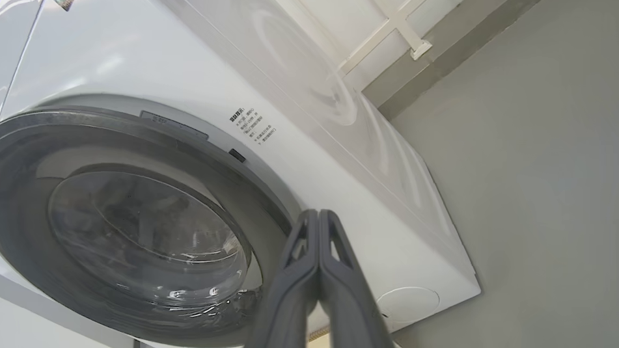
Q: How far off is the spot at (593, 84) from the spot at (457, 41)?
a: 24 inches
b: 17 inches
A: b
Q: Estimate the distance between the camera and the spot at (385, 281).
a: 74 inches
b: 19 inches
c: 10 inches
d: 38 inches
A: b
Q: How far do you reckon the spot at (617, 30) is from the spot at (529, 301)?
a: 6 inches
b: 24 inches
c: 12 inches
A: b
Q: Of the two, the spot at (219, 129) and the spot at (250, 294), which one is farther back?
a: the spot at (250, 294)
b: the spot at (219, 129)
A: a
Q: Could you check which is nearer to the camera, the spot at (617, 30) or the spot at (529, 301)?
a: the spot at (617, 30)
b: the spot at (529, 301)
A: b
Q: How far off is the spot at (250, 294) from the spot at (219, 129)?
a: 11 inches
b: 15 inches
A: a
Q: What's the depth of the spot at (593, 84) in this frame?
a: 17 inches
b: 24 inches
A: b
